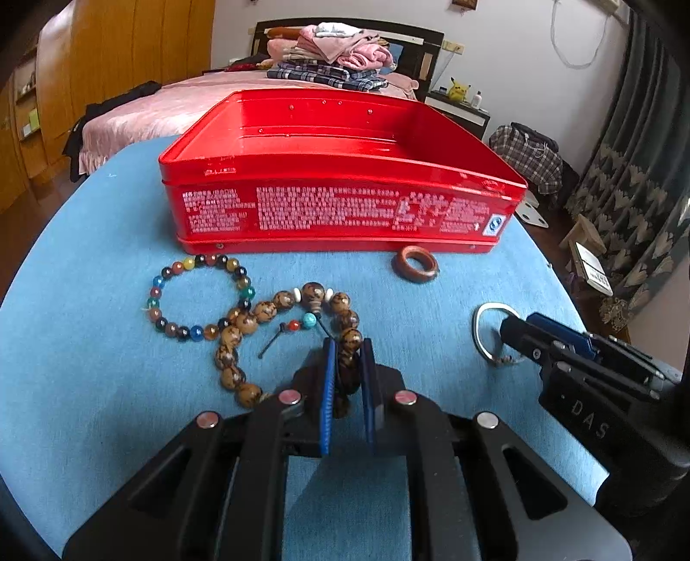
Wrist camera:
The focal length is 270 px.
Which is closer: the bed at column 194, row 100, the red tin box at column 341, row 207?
The red tin box.
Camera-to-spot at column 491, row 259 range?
About 0.19 m.
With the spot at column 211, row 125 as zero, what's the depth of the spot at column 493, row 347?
About -0.04 m.
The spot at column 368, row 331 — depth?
About 0.14 m.
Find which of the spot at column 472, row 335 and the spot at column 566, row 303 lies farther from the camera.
The spot at column 566, row 303.
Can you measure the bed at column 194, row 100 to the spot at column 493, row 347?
About 1.08 m.
